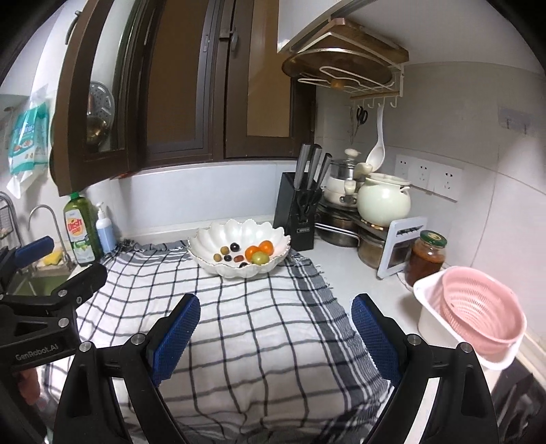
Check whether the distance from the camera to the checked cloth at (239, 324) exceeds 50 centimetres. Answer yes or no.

No.

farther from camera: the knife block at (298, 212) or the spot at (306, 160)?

The knife block at (298, 212).

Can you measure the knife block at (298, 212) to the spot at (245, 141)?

33.7 centimetres.

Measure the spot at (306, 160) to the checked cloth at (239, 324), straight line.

40.8 centimetres.

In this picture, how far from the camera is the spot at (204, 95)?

64.3 centimetres.

